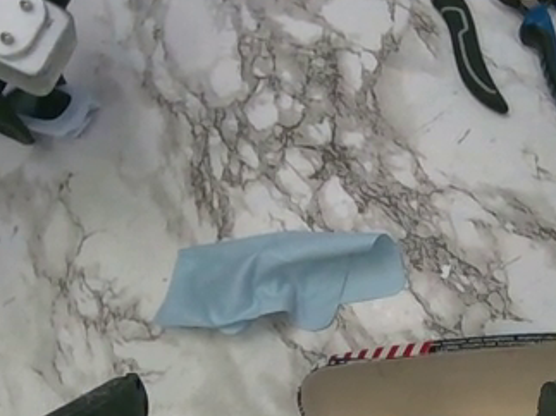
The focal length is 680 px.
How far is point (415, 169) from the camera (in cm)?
43.3
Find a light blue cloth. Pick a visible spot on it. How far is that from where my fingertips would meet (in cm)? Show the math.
Where the fingertips would meet: at (336, 397), depth ≈ 14.9 cm
Light blue cloth: at (233, 282), depth ≈ 40.9 cm
Forward = object depth − fingertip depth = 40.9 − 14.9 = 26.0 cm
Right of the fingertips ≈ -7.3 cm
Down from the fingertips ≈ -3.5 cm
Total distance = √(forward² + right² + down²) = √(26.0² + (-7.3)² + (-3.5)²) = 27.2 cm
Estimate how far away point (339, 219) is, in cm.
43.2
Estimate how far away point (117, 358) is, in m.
0.430
